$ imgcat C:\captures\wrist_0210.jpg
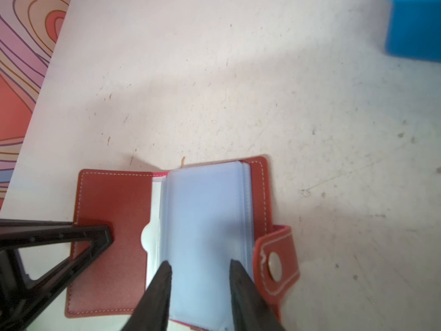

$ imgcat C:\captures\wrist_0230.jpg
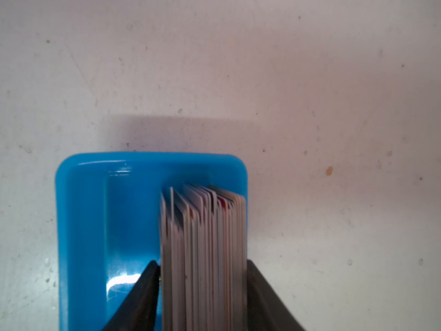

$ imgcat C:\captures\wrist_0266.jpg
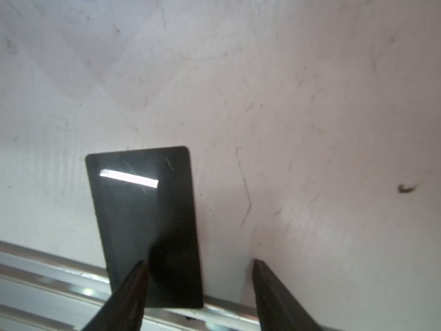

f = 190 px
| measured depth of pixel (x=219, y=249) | 9.6 centimeters |
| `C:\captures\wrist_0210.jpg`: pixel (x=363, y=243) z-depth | 10.0 centimeters |
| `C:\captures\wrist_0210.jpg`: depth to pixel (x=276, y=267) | 9.3 centimeters |
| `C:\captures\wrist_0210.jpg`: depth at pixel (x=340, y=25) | 13.0 centimeters |
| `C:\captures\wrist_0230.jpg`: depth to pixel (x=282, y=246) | 15.8 centimeters |
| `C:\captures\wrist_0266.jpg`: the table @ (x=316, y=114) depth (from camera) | 8.3 centimeters |
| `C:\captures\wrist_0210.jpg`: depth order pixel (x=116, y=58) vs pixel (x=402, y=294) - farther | Pixel (x=116, y=58) |
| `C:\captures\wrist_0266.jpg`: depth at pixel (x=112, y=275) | 10.0 centimeters |
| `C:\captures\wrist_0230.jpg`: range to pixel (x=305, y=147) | 16.3 centimeters |
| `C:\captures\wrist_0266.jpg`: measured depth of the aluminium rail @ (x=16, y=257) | 9.7 centimeters |
